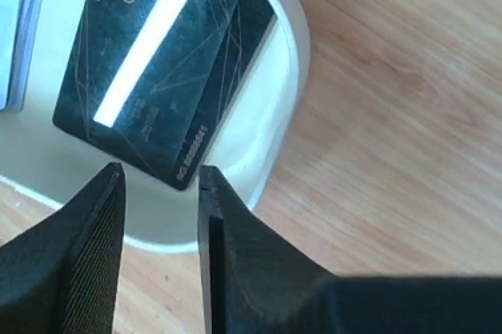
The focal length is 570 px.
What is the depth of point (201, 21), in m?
0.203
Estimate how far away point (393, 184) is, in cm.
20.3
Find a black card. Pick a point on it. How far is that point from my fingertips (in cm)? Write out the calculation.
Where the fingertips would meet: pixel (161, 177), depth ≈ 14.9 cm
Black card: pixel (176, 17), depth ≈ 20.6 cm
Ahead = object depth - fingertip depth = 20.6 - 14.9 = 5.7 cm
Right of the fingertips ≈ 0.3 cm
Down from the fingertips ≈ -5.0 cm
Distance = √(ahead² + right² + down²) = √(5.7² + 0.3² + (-5.0)²) = 7.6 cm
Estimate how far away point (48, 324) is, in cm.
6.8
